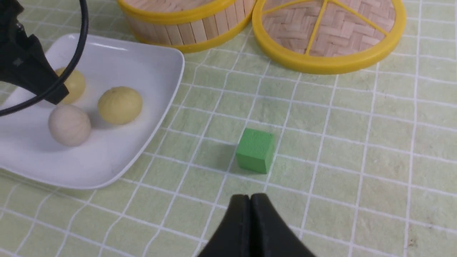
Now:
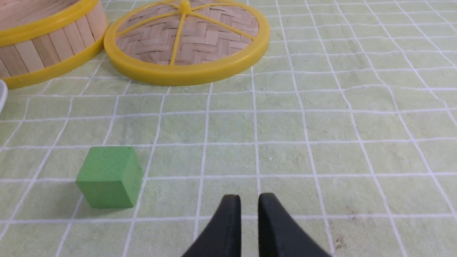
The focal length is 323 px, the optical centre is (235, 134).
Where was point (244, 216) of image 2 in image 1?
[344, 203]
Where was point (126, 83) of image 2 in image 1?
[266, 64]
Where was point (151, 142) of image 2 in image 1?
[282, 124]
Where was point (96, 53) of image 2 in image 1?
[244, 27]
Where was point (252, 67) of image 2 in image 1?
[378, 63]
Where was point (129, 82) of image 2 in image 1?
[268, 63]
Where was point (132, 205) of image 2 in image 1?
[266, 173]
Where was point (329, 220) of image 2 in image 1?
[410, 223]
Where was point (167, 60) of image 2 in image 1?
[304, 49]
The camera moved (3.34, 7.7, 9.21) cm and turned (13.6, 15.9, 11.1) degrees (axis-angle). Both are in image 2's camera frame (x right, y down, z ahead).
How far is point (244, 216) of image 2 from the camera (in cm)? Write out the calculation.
Same point in image 1: (344, 203)
Lens distortion: small
Corrected for the turn = (344, 203) rotated by (-13.6, -15.9, -11.1) degrees = (274, 267)
Parallax in y = 267 - 216 = 51 px
Pixels from centre = 267 - 134 = 133 px
Depth = (focal length * move down - pixels from centre * move ahead) / parallax = (323 * 7.7 - 133 * 9.21) / 51 = (2487.1 - 1224.93) / 51 = 1262.17 / 51 = 24.7 cm
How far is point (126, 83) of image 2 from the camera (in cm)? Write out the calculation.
Same point in image 1: (266, 64)
Lens distortion: small
Corrected for the turn = (266, 64) rotated by (-13.6, -15.9, -11.1) degrees = (169, 145)
Parallax in y = 145 - 83 = 62 px
Pixels from centre = 145 - 134 = 11 px
Depth = (focal length * move down - pixels from centre * move ahead) / parallax = (323 * 7.7 - 11 * 9.21) / 62 = (2487.1 - 101.31) / 62 = 2385.79 / 62 = 38.5 cm
